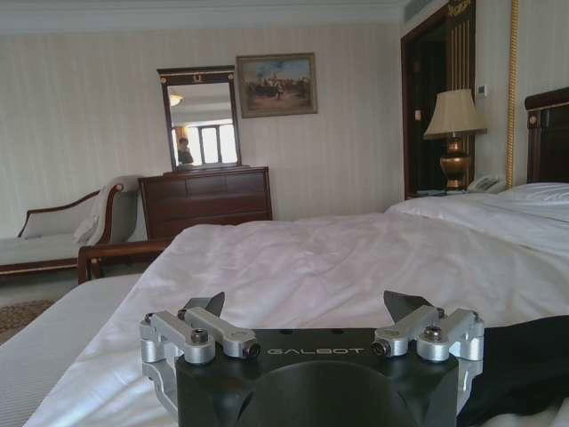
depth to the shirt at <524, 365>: 0.47 m
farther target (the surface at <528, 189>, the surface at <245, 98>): the surface at <245, 98>
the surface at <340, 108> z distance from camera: 3.76 m
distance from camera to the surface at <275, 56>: 3.56 m
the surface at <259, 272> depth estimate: 0.97 m
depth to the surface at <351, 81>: 3.73 m
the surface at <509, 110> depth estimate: 2.36 m
